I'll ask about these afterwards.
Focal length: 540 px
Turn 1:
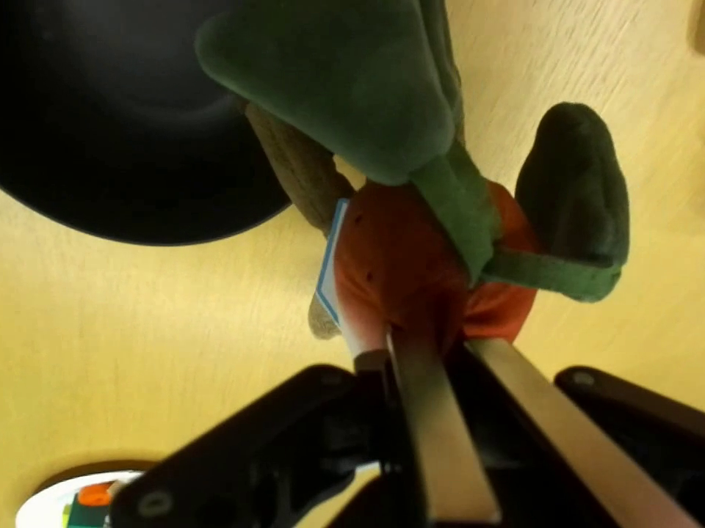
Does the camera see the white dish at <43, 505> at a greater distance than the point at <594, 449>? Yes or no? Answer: Yes
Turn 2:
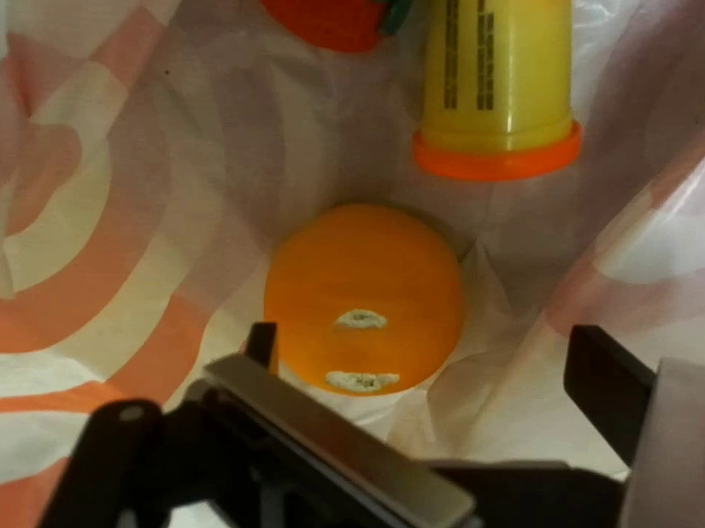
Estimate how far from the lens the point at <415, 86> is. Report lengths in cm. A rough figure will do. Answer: 19 cm
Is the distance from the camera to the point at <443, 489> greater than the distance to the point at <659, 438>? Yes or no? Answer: No
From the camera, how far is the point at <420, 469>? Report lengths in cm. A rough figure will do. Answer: 8 cm
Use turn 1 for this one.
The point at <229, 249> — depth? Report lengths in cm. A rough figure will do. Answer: 35 cm
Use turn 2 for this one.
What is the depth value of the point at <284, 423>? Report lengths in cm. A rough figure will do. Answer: 9 cm
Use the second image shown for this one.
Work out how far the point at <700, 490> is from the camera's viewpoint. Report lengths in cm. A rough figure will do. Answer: 8 cm
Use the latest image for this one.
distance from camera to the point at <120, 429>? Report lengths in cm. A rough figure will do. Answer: 10 cm
